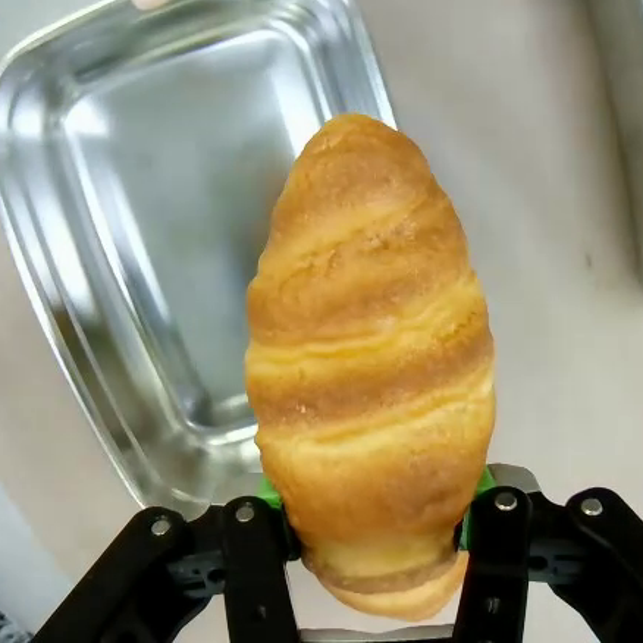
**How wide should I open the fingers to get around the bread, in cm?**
5.1 cm.

